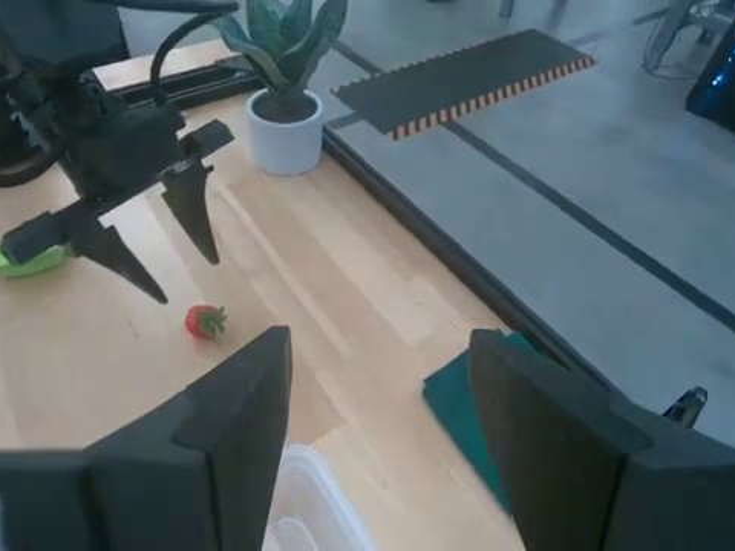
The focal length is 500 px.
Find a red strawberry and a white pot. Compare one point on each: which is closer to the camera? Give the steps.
Red strawberry: at (205, 319), depth ≈ 46.0 cm
White pot: at (287, 144), depth ≈ 61.6 cm
Depths: 46.0 < 61.6
Closer to the camera: red strawberry
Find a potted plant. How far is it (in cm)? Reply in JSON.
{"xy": [287, 40], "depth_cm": 54.5}
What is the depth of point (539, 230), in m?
1.904
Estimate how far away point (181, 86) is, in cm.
76.0
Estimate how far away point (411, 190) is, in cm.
203.1
